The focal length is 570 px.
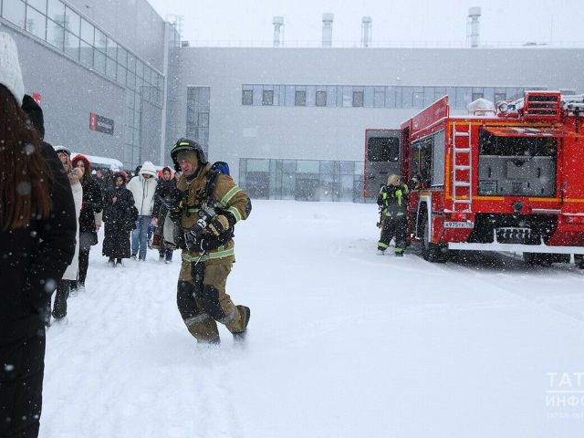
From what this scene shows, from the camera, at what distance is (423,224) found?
36.6 ft

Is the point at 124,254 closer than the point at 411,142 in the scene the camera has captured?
Yes

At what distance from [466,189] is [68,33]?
20299 millimetres

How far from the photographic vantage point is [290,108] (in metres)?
40.2

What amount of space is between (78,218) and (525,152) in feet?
23.8

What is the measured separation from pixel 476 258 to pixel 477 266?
153cm

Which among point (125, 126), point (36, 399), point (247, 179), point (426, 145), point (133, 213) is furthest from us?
point (247, 179)

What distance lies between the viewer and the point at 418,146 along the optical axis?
11982 millimetres

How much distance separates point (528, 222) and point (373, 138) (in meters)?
5.00

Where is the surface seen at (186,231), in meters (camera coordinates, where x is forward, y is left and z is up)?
(4.41, 0.81, -0.09)

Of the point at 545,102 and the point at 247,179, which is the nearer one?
the point at 545,102

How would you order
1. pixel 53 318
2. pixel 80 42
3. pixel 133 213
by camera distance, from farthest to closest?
1. pixel 80 42
2. pixel 133 213
3. pixel 53 318

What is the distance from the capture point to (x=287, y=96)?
40166mm

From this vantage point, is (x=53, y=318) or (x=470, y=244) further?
(x=470, y=244)

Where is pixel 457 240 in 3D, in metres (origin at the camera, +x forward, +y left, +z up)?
(9.65, -2.81, -0.36)

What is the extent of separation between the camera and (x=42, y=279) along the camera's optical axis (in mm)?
1977

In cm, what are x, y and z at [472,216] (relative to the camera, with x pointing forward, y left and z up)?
(933, -295, 4)

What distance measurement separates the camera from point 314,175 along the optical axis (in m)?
40.7

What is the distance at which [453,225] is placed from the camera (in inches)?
371

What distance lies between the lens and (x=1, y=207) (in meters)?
1.92

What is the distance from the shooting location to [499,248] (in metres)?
9.48

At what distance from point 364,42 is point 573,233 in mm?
37573

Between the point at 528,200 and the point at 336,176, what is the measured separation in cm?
3140
